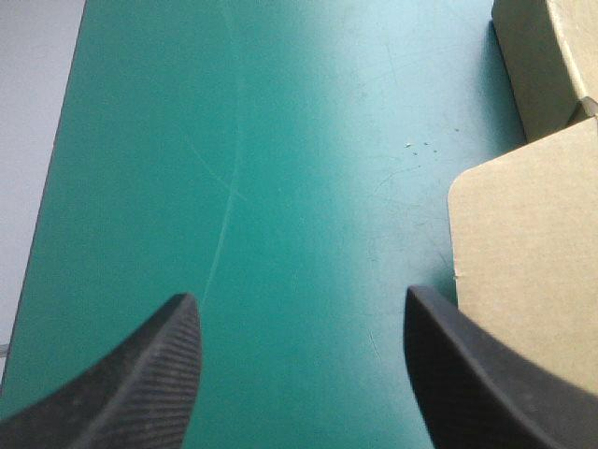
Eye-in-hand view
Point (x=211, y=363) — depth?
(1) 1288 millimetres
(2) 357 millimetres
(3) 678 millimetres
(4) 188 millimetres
(2) 357 millimetres
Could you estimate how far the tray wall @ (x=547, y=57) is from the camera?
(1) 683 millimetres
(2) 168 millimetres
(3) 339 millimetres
(3) 339 millimetres
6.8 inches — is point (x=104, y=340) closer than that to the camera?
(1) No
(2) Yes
(1) No
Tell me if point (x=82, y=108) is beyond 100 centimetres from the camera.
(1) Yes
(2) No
(2) No
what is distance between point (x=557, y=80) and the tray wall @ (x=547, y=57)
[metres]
0.024 metres.
